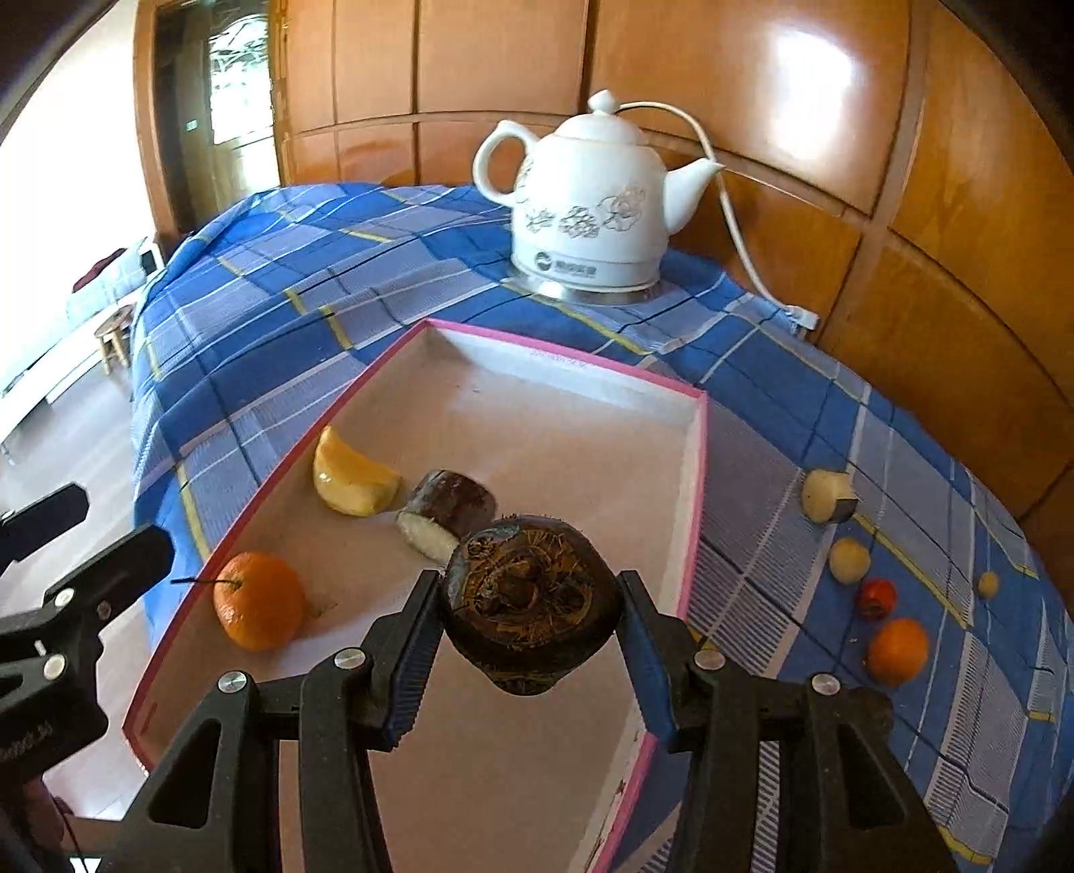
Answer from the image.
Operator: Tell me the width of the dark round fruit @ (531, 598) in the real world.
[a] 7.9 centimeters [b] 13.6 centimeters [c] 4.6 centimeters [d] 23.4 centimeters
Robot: c
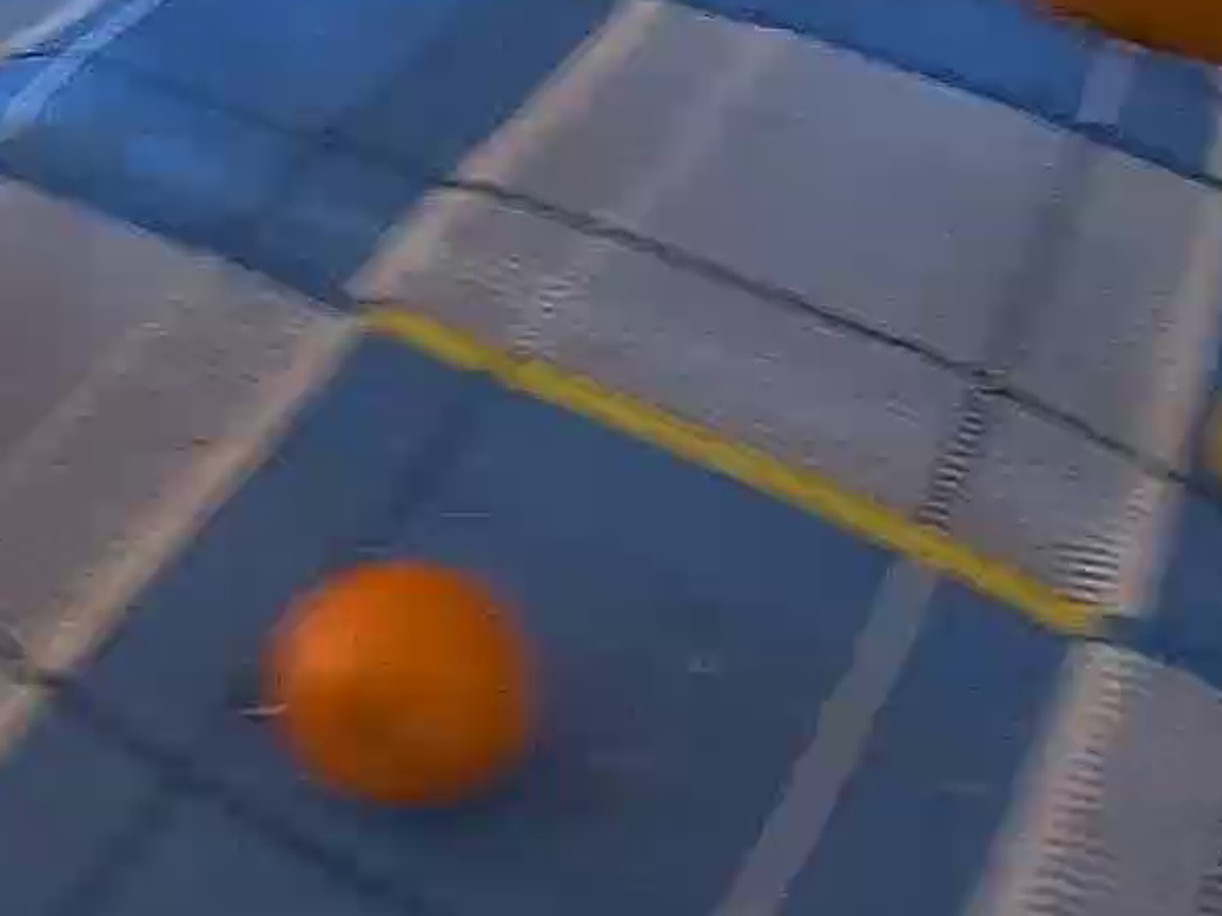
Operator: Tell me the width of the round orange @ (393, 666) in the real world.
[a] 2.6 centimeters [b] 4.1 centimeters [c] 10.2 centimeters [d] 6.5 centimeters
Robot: b
